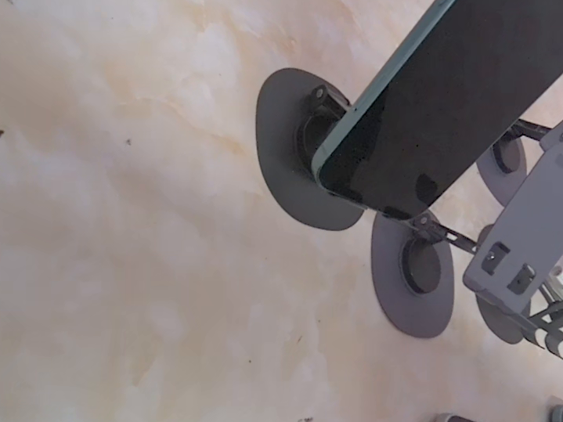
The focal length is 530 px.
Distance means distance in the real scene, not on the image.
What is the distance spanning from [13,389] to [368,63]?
26.2cm

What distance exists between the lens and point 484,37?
195mm

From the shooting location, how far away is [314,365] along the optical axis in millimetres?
256

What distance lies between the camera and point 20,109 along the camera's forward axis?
19.9 centimetres

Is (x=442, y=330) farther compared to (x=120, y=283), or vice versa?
(x=442, y=330)

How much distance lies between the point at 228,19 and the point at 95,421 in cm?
18.5

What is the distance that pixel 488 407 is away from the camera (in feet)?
1.131

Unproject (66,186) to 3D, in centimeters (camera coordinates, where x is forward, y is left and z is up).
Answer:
(20.1, 7.9, 0.7)

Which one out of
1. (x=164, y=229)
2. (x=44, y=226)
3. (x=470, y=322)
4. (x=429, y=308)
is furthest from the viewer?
(x=470, y=322)

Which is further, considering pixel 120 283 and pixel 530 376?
pixel 530 376

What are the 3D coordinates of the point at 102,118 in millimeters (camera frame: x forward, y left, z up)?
(217, 70, 33)

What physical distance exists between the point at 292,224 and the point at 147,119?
84mm

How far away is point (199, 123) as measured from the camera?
24.7cm

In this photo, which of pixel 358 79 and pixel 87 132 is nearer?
pixel 87 132

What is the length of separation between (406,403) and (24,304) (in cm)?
20.8

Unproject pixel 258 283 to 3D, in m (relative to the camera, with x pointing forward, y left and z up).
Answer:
(0.246, 0.011, -0.033)

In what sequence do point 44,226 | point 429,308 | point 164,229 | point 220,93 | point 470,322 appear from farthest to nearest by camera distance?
point 470,322
point 429,308
point 220,93
point 164,229
point 44,226

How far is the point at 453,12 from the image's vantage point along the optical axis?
18.5 cm

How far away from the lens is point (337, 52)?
0.323 metres

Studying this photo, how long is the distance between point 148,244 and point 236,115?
0.079m

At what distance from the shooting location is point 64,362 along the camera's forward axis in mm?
185

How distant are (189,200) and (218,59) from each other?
0.070 meters

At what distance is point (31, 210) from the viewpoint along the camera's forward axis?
19.2 cm
